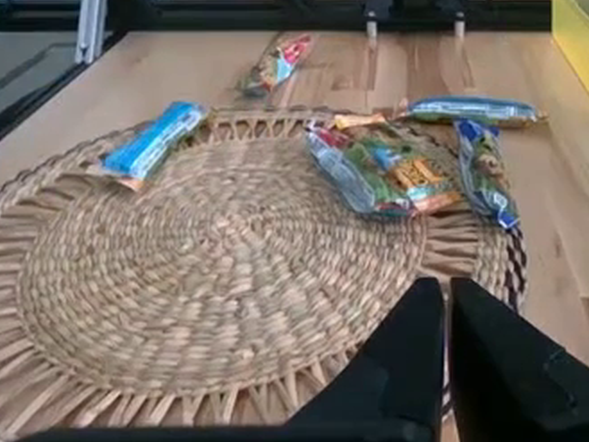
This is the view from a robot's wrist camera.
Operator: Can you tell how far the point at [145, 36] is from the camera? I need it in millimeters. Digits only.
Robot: 788
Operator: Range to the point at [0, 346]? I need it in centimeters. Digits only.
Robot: 33.8
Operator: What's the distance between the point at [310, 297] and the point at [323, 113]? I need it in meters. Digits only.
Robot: 0.234
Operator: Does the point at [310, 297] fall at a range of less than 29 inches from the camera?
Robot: Yes.
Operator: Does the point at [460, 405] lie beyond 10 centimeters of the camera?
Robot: No.
